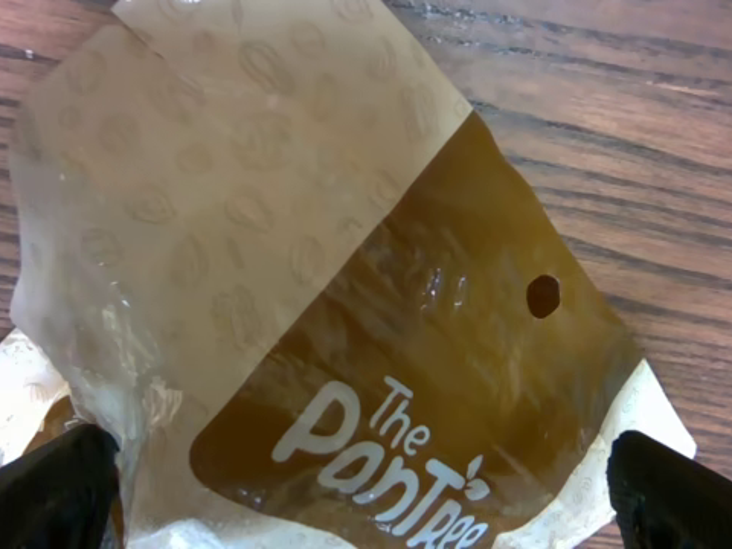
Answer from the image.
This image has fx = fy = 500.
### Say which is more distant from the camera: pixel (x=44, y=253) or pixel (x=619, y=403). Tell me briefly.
Farther: pixel (x=619, y=403)

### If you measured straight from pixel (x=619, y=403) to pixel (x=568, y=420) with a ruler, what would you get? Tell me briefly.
1.6 centimeters or so.

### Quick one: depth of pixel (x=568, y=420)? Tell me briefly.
About 10.1 centimeters from the camera.

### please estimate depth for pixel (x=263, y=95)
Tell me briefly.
About 8.0 centimeters.

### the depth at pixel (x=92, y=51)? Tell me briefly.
Looks like 8.3 centimeters.

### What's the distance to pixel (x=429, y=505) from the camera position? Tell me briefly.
9.1 centimeters from the camera.

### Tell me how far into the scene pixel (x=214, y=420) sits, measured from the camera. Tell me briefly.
Depth: 7.8 centimeters.

